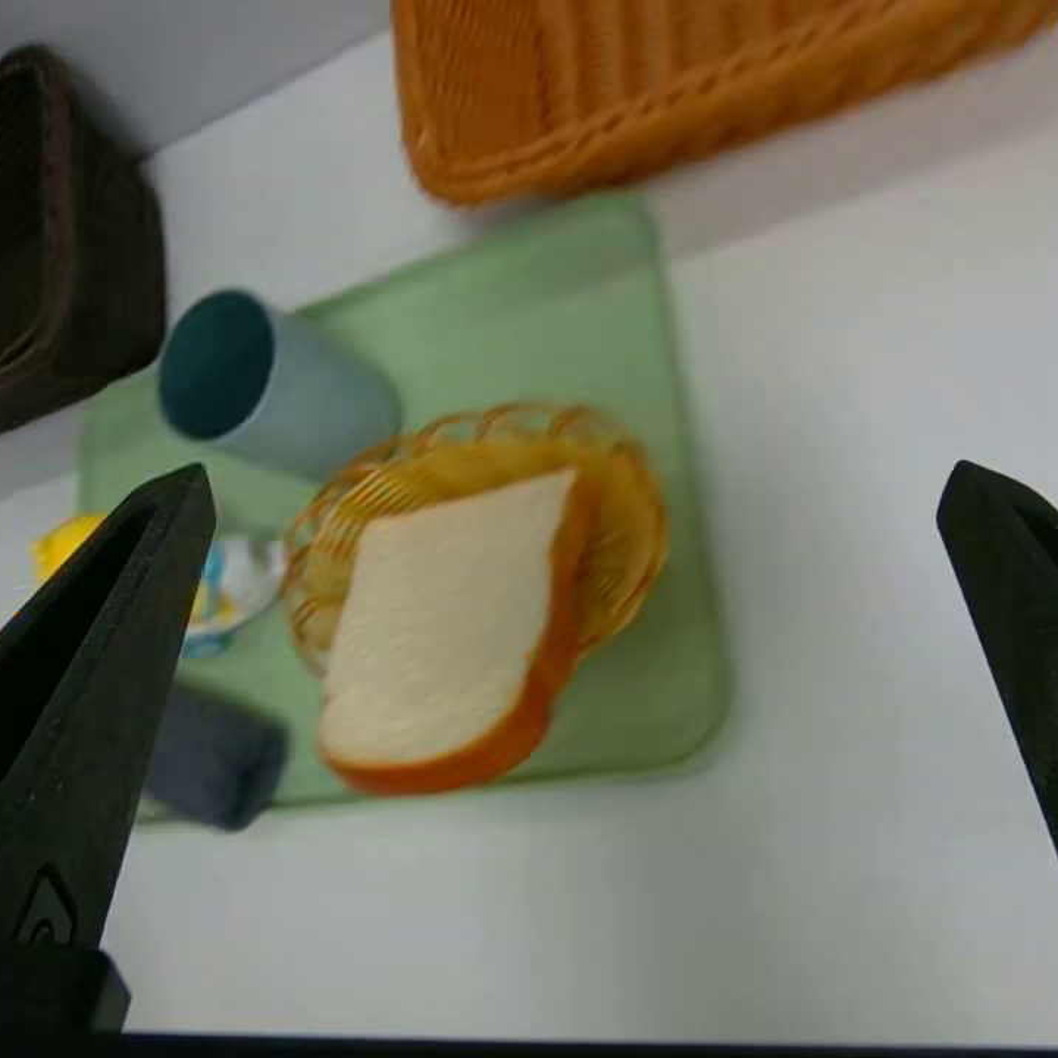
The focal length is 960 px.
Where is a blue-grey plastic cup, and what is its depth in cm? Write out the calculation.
Location: (271, 394)
Edges: (166, 339), (373, 445)
Span in the image = √((373 - 166)² + (445 - 339)²) = 233 px
Actual span ≈ 10.4 cm
Distance = focal length × actual span / span in the image = 960 × 10.4 / 233 = 42.8 cm
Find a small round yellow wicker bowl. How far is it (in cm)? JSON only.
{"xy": [479, 450], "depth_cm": 42.0}
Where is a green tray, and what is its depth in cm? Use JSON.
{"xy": [525, 318], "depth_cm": 46.5}
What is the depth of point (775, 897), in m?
0.360
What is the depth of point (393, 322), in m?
0.503
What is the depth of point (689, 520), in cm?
40.4
